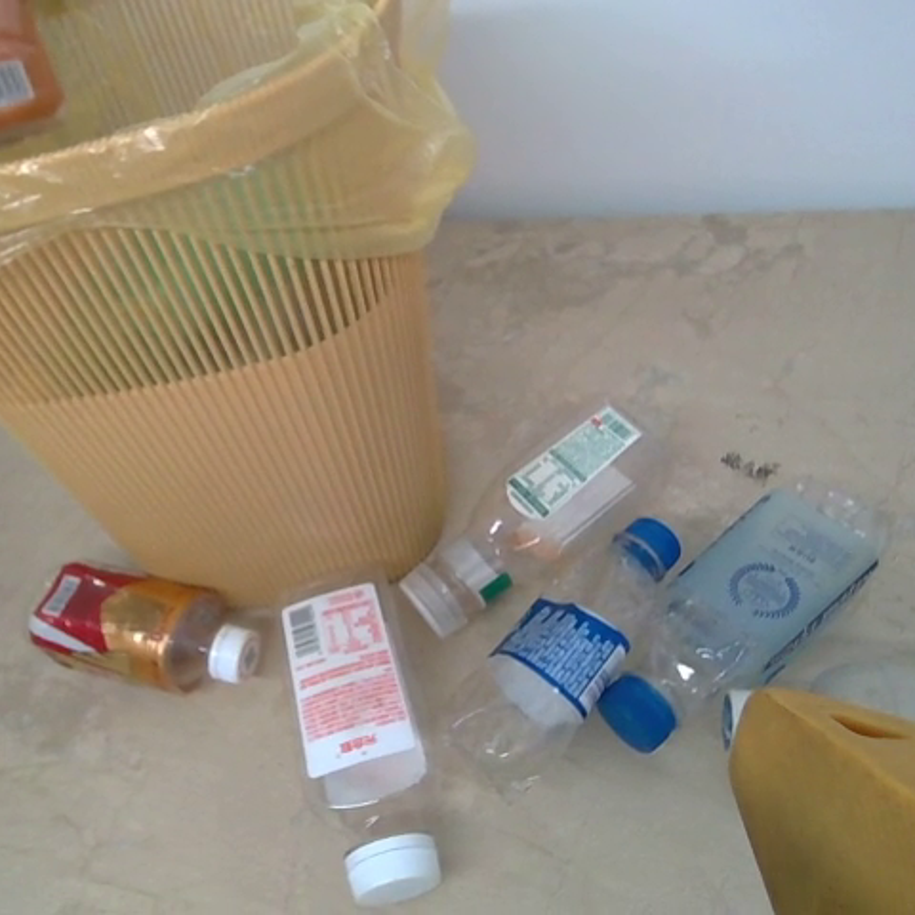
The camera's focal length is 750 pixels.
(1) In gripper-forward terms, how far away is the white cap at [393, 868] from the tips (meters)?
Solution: 0.133 m
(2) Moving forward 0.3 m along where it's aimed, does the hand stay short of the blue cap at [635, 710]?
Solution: no
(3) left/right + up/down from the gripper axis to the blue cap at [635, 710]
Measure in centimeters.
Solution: 12.3 cm right / 18.0 cm down
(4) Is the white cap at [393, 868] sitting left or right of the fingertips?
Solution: right
